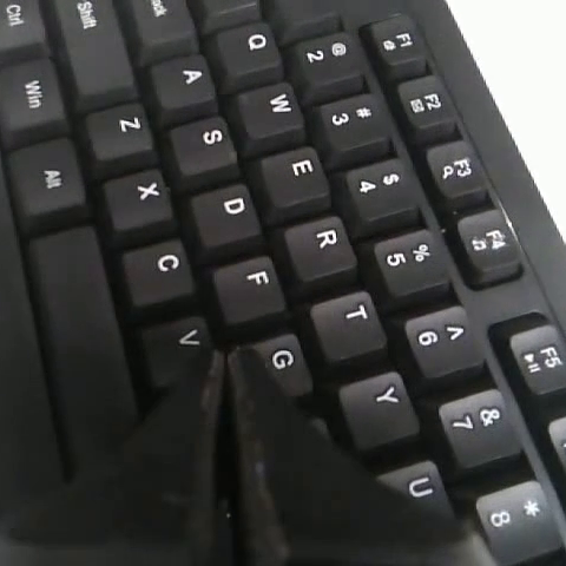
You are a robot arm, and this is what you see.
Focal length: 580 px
Quick one: fingertip distance to the keyboard seen at column 183, row 182?

Distance is 5.7 centimeters.

